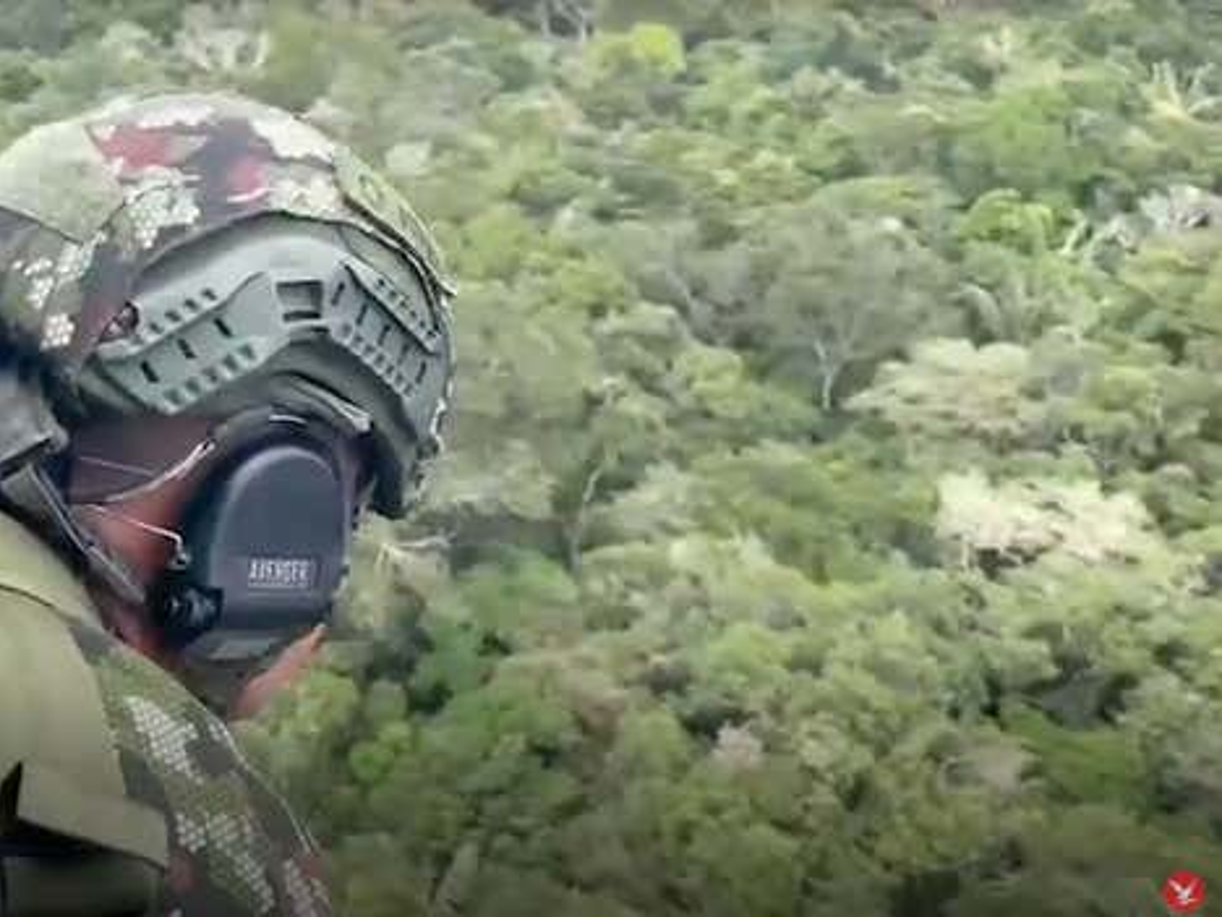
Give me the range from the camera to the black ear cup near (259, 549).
It's roughly 193.4 centimetres from the lens.
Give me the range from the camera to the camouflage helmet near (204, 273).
It's roughly 192.4 centimetres from the lens.
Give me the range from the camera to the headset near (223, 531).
It's roughly 192.5 centimetres from the lens.
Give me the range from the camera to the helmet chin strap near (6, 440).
It's roughly 189.8 centimetres from the lens.
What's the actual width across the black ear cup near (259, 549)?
About 8.0 centimetres.
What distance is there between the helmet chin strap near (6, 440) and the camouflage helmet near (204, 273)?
The distance is about 12.2 centimetres.
